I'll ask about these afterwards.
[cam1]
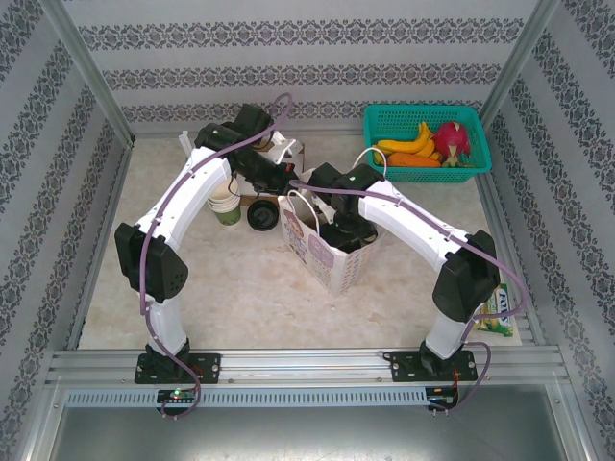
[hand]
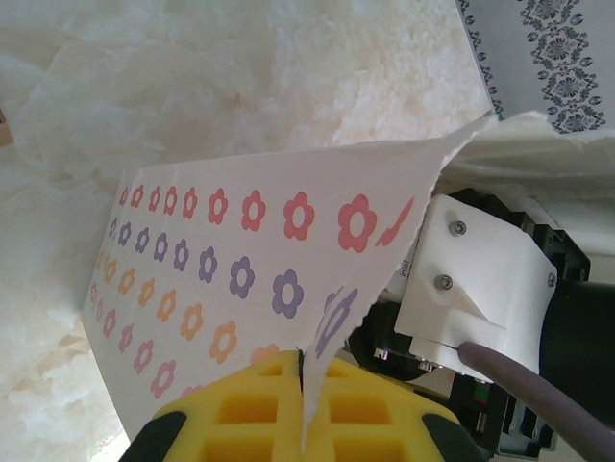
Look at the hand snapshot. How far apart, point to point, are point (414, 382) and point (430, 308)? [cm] Between point (414, 382) and point (430, 308), the distance is 6.7cm.
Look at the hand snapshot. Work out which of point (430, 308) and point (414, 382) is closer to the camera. Of the two, point (430, 308) and point (414, 382), the one nearest the camera is point (430, 308).
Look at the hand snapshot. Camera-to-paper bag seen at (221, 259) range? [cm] Measured from the camera, the paper bag seen at (221, 259) is 13.7cm away.
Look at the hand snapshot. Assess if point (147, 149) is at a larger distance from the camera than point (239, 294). Yes
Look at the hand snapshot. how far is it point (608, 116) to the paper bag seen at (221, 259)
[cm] From point (608, 116) to the paper bag seen at (221, 259) it is 65.4cm.
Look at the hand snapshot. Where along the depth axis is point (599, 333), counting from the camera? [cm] Point (599, 333) is at a depth of 13.3cm.
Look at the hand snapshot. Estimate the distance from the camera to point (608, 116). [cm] Point (608, 116) appears at a camera distance of 54.5cm.
